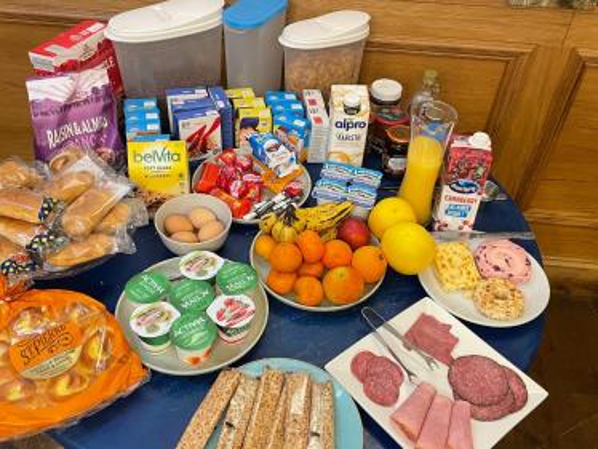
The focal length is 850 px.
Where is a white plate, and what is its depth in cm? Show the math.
Position in the image: (219, 345)
Opposite edges: (120, 326), (259, 337)
Span in pixels = sqrt((259 - 120)**2 + (337 - 326)**2) = 139 px
True span ~ 22.5 cm
Distance from the camera = focal length * true span / span in pixels = 850 * 22.5 / 139 = 137.6 cm
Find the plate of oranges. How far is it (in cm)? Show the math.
Position in the image: (318, 270)
Opposite edges: (251, 264), (384, 275)
Span in pixels = sqrt((384 - 251)**2 + (275 - 264)**2) = 133 px
True span ~ 22.7 cm
Distance from the camera = focal length * true span / span in pixels = 850 * 22.7 / 133 = 145.1 cm
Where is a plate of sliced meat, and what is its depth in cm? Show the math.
Position in the image: (438, 385)
Opposite edges: (336, 357), (534, 408)
Span in pixels = sqrt((534 - 336)**2 + (408 - 357)**2) = 204 px
True span ~ 32.7 cm
Distance from the camera = focal length * true span / span in pixels = 850 * 32.7 / 204 = 136.3 cm
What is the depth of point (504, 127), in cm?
208.0
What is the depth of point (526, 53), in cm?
191.8
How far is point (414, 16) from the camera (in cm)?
186.7
